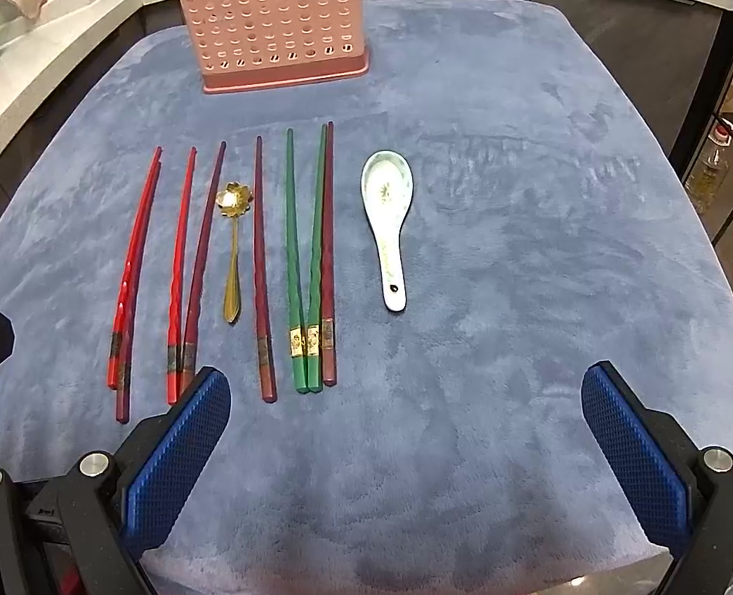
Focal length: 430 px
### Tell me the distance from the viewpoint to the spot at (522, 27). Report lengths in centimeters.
46.0 cm

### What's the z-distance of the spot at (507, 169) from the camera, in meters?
0.314 m

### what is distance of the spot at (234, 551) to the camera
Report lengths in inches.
7.5 in

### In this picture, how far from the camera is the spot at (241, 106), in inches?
15.6 in

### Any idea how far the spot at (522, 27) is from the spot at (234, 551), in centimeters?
61.5 cm

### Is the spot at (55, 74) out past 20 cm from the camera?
Yes

